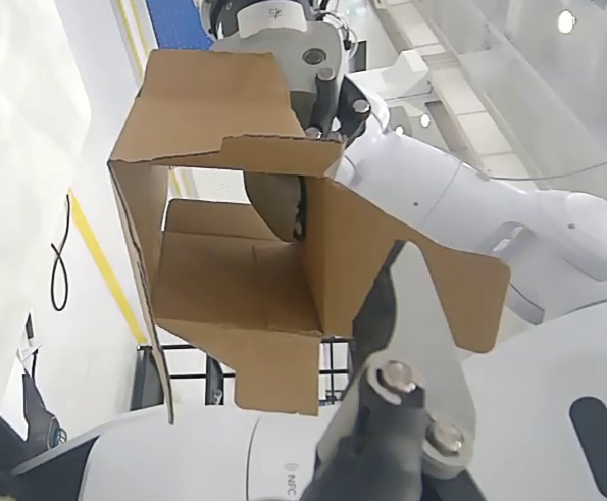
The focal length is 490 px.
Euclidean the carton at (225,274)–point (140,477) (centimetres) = 34.9
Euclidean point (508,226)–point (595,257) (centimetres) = 7.8
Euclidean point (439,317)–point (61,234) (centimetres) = 188.0
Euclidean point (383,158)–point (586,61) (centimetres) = 514.4
